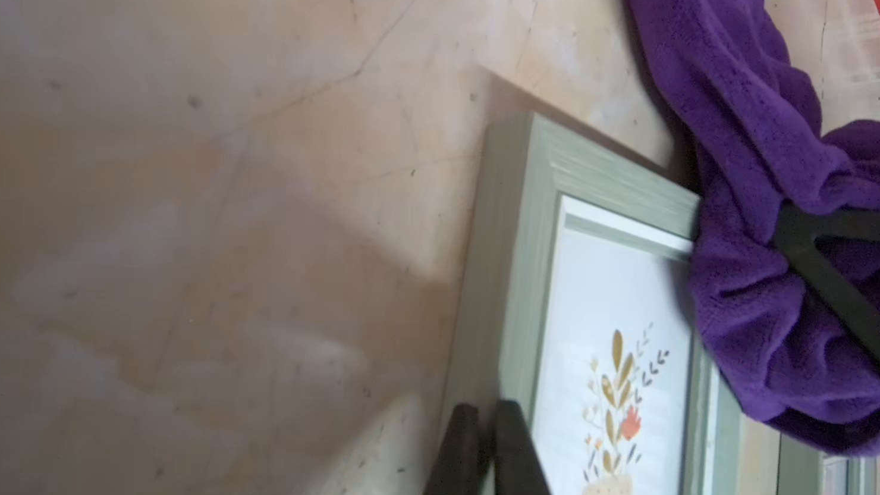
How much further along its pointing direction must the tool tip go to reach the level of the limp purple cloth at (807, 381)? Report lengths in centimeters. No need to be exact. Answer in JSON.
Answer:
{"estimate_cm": 4}
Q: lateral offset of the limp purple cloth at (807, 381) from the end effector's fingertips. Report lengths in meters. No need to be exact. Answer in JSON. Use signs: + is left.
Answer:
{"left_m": -0.12}
